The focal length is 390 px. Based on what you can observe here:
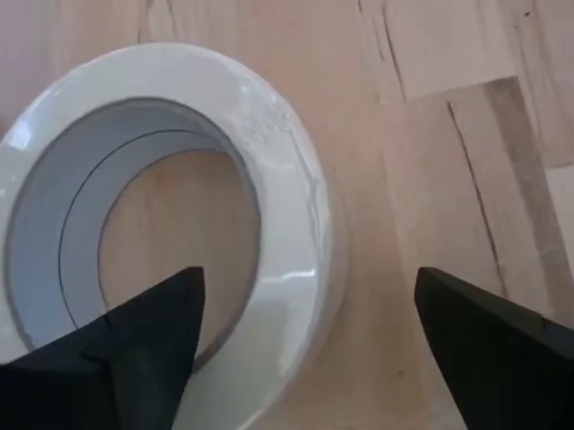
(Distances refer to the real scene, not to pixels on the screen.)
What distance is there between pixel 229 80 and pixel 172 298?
0.183 feet

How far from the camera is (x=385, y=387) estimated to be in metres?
0.11

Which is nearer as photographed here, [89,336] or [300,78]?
[89,336]

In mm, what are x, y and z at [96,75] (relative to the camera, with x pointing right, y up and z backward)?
(-55, 40, -111)

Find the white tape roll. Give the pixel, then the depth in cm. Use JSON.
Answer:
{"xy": [142, 215], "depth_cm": 13.3}

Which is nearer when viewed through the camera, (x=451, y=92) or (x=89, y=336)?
(x=89, y=336)

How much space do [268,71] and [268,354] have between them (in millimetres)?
90

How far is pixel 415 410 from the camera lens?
0.10m

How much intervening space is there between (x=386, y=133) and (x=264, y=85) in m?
0.04

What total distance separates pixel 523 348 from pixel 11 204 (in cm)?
13.2

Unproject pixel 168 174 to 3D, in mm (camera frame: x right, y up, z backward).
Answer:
(-41, 14, -133)

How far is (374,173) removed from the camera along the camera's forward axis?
115 millimetres

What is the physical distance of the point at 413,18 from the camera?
12.0 cm

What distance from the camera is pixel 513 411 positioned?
0.236 ft

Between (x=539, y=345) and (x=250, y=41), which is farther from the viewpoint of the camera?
(x=250, y=41)

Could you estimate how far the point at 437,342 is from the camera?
99 mm

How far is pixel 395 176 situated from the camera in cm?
11.4

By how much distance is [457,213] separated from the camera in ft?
0.35
